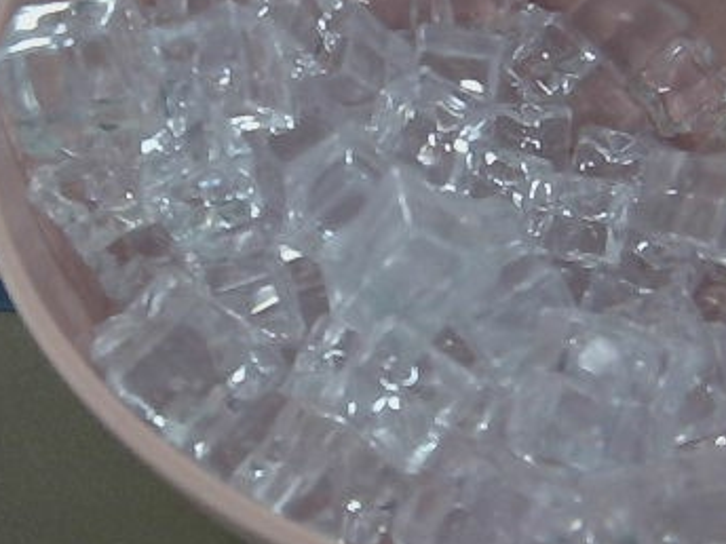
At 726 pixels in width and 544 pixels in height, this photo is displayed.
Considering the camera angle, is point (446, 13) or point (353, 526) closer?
point (353, 526)

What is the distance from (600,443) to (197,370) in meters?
0.070

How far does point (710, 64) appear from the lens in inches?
9.55

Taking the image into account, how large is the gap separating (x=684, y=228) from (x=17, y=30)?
0.138 metres

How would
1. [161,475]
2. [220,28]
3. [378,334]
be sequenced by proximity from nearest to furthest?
[161,475]
[378,334]
[220,28]

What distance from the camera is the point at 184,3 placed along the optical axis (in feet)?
0.720

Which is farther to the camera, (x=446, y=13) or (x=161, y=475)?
(x=446, y=13)

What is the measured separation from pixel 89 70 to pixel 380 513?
0.322 ft

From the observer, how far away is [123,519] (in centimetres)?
22.6

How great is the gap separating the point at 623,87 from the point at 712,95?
2.0 centimetres

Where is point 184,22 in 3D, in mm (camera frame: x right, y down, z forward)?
(-39, -55, 213)

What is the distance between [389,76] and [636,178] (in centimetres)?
5.8

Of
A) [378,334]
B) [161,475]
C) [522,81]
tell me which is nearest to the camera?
[161,475]

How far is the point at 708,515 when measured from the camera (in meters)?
0.160

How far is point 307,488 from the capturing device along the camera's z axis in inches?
6.10

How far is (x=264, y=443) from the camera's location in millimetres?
161

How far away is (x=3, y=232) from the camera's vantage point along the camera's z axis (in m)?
0.155

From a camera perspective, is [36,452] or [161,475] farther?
[36,452]

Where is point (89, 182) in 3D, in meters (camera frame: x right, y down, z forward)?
(-0.053, -0.017, 0.187)

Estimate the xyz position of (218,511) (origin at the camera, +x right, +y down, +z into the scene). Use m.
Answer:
(-0.019, 0.032, 0.131)

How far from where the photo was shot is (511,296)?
0.609ft

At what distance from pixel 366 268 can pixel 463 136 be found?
4.3 centimetres

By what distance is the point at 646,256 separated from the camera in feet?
0.672
